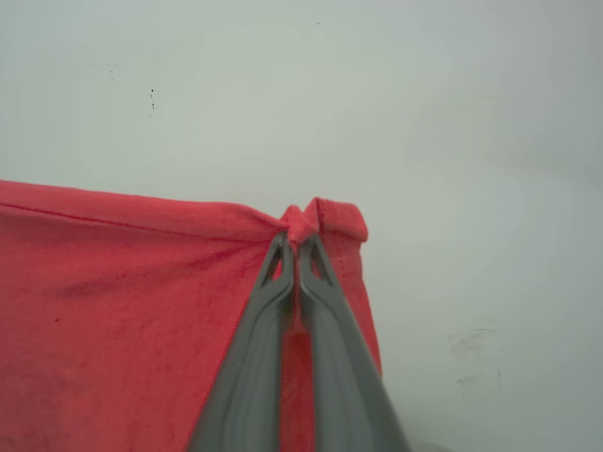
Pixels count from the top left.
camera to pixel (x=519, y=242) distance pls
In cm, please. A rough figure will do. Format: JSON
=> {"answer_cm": 53}
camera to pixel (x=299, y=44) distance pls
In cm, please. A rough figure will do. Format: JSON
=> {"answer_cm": 52}
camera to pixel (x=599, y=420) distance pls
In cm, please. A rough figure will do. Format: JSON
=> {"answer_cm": 61}
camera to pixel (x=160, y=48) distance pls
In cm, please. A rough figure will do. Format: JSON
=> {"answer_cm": 55}
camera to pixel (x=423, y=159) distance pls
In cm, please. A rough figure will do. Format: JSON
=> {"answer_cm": 52}
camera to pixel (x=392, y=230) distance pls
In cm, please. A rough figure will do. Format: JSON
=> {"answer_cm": 56}
